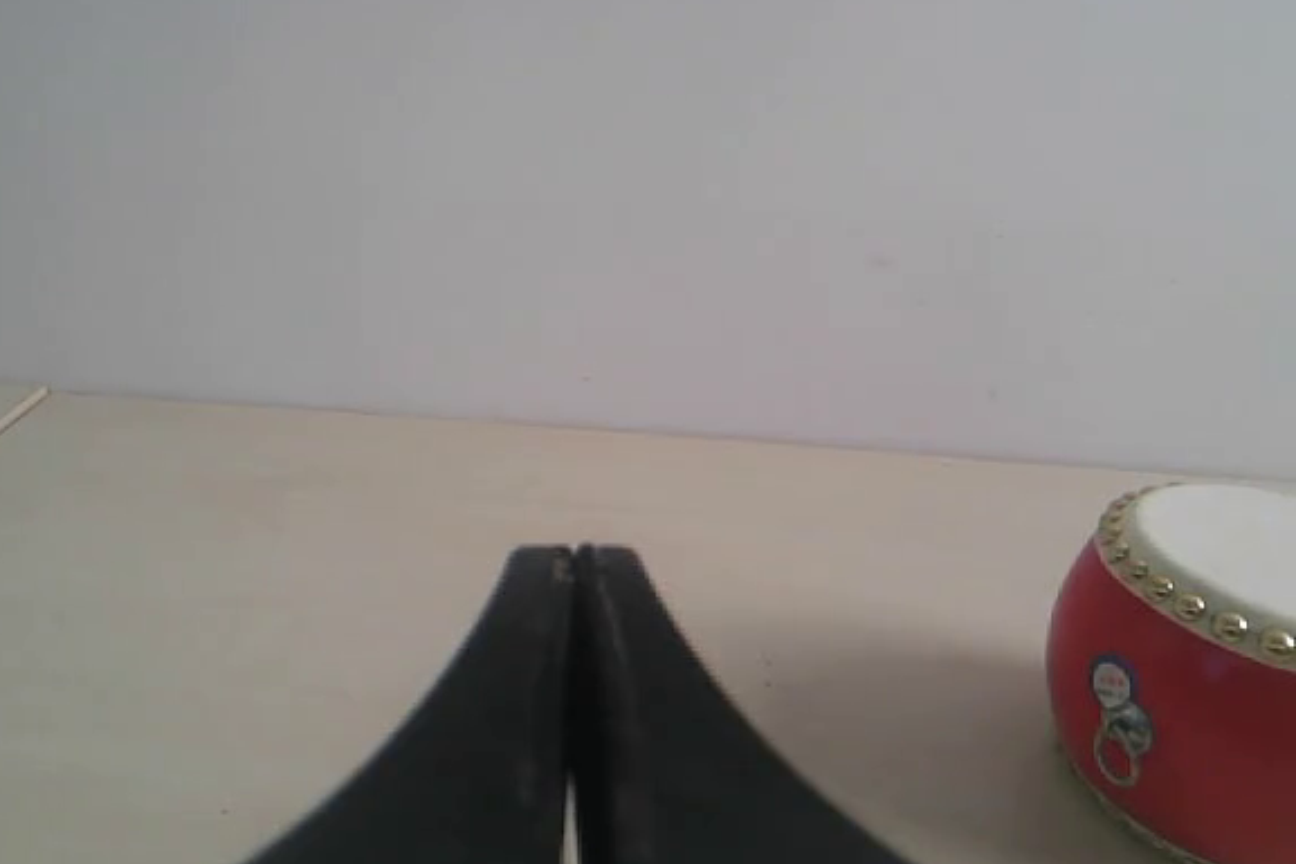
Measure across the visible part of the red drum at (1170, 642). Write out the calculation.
Actual size ≈ 12.1 cm
Opposite edges: (1170, 485), (1170, 853)
Apparent size = 853 - 485 = 368 px
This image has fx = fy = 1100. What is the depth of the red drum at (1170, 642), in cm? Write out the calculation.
Distance from the camera = focal length * actual size / apparent size = 1100 * 12.1 / 368 = 36.2 cm
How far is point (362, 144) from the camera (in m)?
0.582
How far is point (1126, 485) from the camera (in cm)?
61.5
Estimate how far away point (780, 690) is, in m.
0.446
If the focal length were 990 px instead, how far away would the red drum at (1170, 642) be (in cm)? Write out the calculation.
Distance from the camera = focal length * actual size / apparent size = 990 * 12.1 / 368 = 32.6 cm
